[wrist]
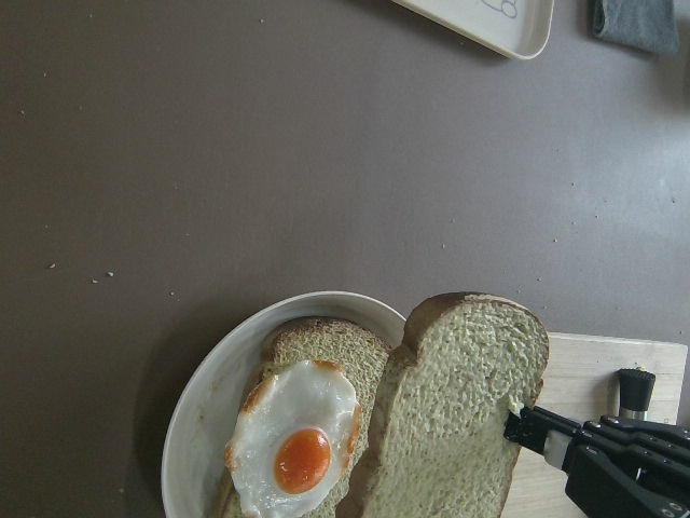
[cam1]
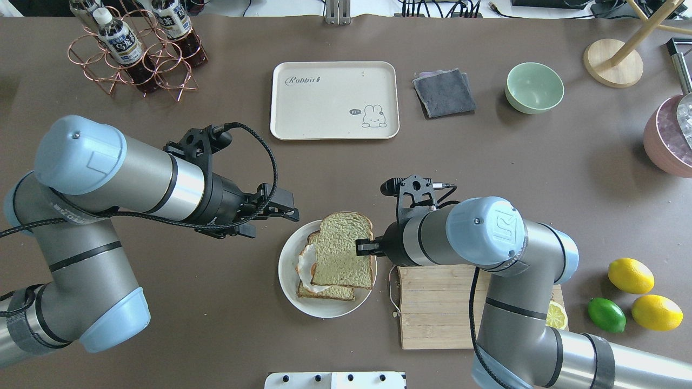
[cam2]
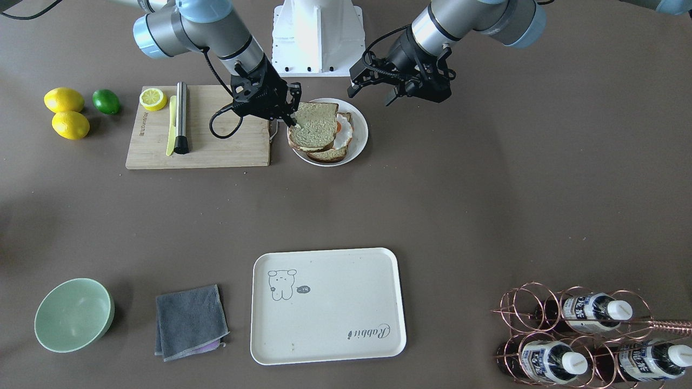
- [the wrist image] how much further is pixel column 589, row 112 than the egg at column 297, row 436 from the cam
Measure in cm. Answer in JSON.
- {"answer_cm": 17.1}
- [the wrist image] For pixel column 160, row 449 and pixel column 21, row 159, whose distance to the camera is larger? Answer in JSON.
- {"answer": "pixel column 160, row 449"}
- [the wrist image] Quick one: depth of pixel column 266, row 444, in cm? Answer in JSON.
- {"answer_cm": 29.9}
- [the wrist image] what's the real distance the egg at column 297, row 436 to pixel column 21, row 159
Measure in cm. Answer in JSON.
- {"answer_cm": 21.4}
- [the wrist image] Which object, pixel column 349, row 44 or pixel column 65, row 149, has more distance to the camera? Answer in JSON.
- {"answer": "pixel column 349, row 44"}
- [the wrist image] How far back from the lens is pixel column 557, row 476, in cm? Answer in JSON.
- {"answer_cm": 44.3}
